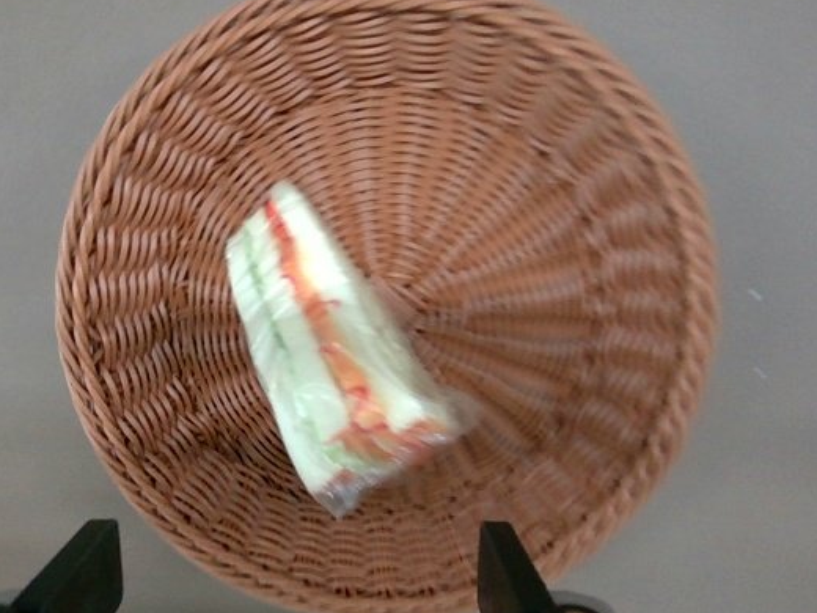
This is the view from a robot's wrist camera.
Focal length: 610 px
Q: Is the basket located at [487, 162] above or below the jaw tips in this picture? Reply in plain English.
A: In the picture, the basket located at [487, 162] is above the jaw tips.
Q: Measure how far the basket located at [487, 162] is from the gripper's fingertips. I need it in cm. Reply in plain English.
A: Measured from the fingertips, the basket located at [487, 162] is 20.5 centimeters away.
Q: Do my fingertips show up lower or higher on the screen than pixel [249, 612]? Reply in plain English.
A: The fingertips are higher in the frame.
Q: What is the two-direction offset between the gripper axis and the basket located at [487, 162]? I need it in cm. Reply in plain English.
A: The in-plane displacement from the gripper axis to the basket located at [487, 162] amounts to 8.0 centimeters right and 11.2 centimeters up.
